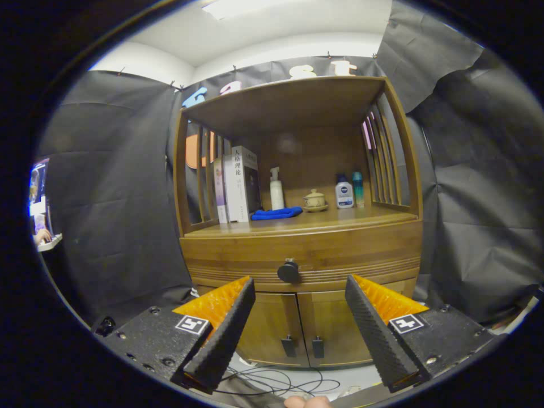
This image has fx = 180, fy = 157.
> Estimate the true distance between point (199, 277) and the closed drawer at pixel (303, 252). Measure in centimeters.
The estimated distance from the closed drawer at pixel (303, 252) to point (199, 277) is 27.4 cm.
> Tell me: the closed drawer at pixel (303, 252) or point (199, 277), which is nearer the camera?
Comparing the closed drawer at pixel (303, 252) with point (199, 277), the nearer to the camera is the closed drawer at pixel (303, 252).
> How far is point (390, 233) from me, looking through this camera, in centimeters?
The camera is separated from point (390, 233) by 28.2 cm.
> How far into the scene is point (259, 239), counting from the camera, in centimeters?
The depth of point (259, 239) is 34.8 cm.
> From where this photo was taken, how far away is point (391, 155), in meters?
In this image, the depth of point (391, 155) is roughly 0.365 m.
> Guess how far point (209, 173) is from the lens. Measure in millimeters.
The depth of point (209, 173) is 552 mm.
